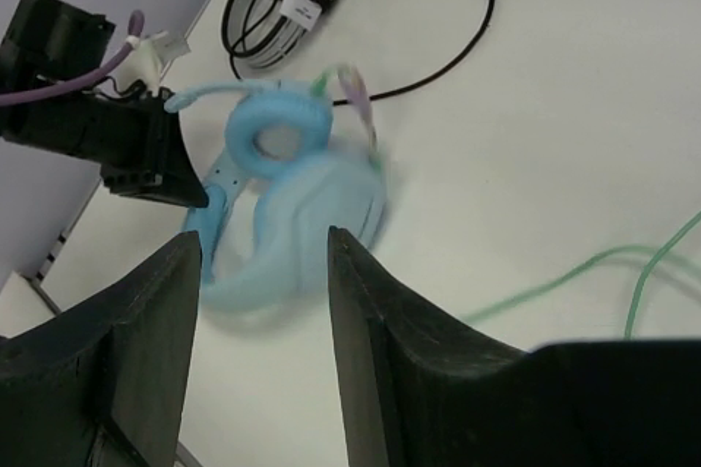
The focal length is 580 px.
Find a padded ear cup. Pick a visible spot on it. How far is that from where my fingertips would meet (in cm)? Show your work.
Where the fingertips would meet: at (263, 240), depth ≈ 14.9 cm
Padded ear cup: at (278, 109), depth ≈ 50.5 cm
Ahead = object depth - fingertip depth = 50.5 - 14.9 = 35.6 cm
Right of the fingertips ≈ 0.1 cm
Down from the fingertips ≈ -6.8 cm
Total distance = √(ahead² + right² + down²) = √(35.6² + 0.1² + (-6.8)²) = 36.2 cm
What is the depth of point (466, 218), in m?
0.444
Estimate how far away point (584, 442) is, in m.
0.030
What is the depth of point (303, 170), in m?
0.468
